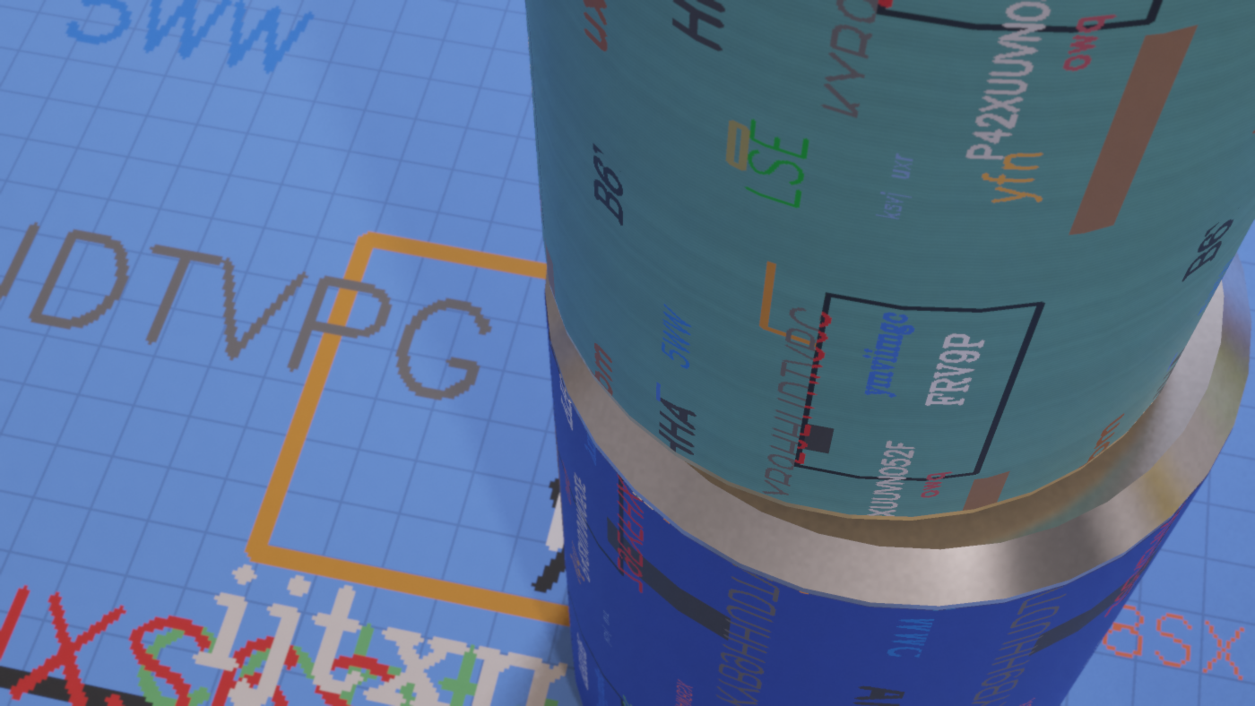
**How far is the spot at (982, 515) from the spot at (555, 384)?
1) 9 cm
2) 5 cm
3) 2 cm**
2

**Would you say the spot at (555, 384) lies more than 10 cm from where the camera is?
1) Yes
2) No**
1

**Estimate the camera's range to the spot at (637, 530).
1) 81 cm
2) 38 cm
3) 18 cm**
3

**Let me know the depth of the spot at (74, 141).
1) 53 cm
2) 32 cm**
2

